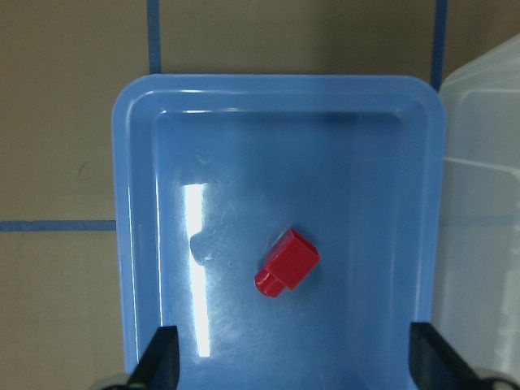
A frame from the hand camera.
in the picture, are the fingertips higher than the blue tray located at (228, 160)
No
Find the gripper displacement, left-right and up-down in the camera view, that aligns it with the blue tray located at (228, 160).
Left by 4.3 centimetres; up by 6.9 centimetres
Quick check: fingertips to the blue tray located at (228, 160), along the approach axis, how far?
About 17.6 centimetres
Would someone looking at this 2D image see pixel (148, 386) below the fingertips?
Yes
